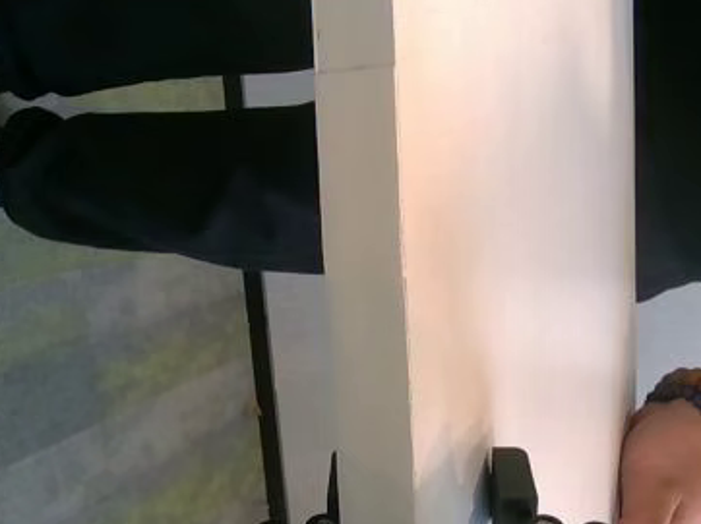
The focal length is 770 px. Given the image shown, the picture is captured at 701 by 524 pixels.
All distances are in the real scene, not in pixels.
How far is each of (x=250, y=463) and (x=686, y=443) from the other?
3.941 feet

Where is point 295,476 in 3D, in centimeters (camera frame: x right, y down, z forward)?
(-10.9, 42.8, 152.3)

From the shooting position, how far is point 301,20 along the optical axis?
2.272 feet

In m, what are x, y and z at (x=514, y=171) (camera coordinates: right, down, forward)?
(0.038, -0.021, 0.177)

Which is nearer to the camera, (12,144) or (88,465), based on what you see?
(12,144)

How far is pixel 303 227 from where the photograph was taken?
2.298 feet

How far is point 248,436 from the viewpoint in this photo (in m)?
1.484

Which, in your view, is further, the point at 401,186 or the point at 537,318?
the point at 537,318

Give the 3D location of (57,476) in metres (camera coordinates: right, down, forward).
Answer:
(-0.401, 0.295, 1.055)

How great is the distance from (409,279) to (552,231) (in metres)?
0.112

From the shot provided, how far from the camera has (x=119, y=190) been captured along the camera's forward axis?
75.7 cm

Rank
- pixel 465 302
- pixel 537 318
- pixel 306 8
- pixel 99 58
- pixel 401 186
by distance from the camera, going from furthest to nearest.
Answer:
pixel 99 58, pixel 306 8, pixel 537 318, pixel 465 302, pixel 401 186

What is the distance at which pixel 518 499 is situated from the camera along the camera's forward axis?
0.148 meters

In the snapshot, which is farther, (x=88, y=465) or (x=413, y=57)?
(x=88, y=465)

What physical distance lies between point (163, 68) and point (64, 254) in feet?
1.316

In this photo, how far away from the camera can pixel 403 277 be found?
0.118 m

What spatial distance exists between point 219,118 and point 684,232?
1.462 ft

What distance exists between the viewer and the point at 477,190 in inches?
5.96

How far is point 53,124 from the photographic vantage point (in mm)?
851

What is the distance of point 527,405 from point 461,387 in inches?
2.25

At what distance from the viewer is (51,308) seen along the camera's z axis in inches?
41.51

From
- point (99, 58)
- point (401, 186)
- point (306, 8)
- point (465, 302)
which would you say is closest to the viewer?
point (401, 186)

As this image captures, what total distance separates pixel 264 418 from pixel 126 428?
38.5 cm
